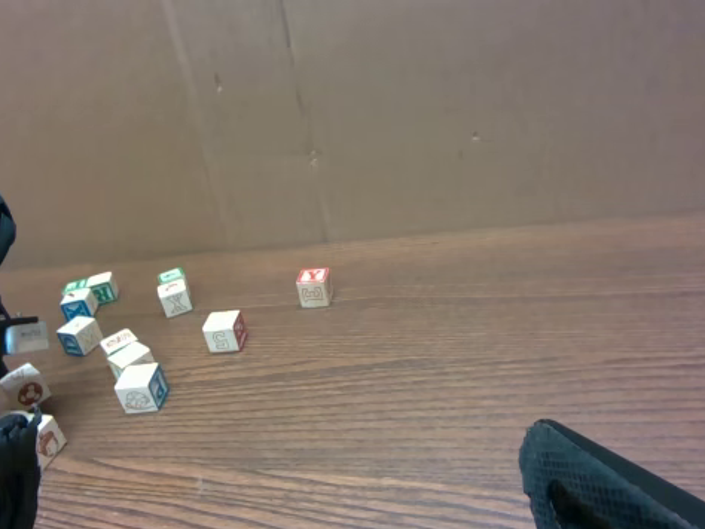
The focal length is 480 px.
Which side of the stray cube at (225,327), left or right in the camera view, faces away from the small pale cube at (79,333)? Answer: Right.
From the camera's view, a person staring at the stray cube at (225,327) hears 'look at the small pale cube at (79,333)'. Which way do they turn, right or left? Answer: Left.
